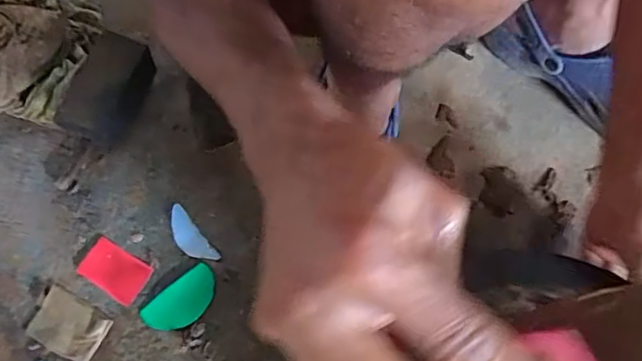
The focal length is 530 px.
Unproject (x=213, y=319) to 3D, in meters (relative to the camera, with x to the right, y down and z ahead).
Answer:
(-0.113, 0.146, 0.552)

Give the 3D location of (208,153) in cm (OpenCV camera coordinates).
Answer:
(-12.9, -3.1, 60.2)

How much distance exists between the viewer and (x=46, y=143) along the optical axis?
617 mm

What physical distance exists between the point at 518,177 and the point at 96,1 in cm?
54.9

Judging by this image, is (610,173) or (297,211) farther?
(610,173)

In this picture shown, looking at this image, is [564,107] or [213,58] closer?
[213,58]

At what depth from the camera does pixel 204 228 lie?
581mm

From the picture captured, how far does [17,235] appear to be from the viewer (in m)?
0.582

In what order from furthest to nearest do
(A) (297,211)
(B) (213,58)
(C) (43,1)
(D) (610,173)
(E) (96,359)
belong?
(C) (43,1) → (E) (96,359) → (D) (610,173) → (B) (213,58) → (A) (297,211)

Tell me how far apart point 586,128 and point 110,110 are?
21.07 inches

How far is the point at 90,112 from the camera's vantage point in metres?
0.571

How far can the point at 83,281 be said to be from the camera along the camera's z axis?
0.571m

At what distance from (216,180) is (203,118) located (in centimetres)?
7.8

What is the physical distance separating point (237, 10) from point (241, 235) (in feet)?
1.057

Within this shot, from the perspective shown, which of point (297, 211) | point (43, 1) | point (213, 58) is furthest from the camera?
point (43, 1)

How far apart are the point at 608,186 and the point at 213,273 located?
1.277 feet

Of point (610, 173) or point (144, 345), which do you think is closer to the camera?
point (610, 173)

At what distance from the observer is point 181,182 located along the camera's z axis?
1.951 feet

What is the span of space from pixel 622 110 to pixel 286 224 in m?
0.320

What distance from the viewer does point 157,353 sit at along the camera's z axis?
54.7cm

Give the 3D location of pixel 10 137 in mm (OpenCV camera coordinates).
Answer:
(-359, -49, 609)

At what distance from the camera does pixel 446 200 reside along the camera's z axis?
0.212 m

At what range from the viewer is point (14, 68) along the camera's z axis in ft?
1.950
